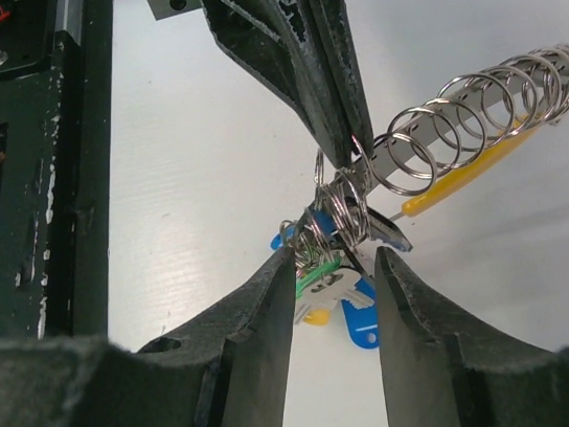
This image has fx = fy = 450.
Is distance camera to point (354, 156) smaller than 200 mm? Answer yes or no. yes
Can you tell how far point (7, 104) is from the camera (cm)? 38.0 cm
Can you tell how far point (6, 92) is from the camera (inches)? 15.2 in
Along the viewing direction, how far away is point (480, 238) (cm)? 26.3 cm
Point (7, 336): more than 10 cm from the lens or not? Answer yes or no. yes
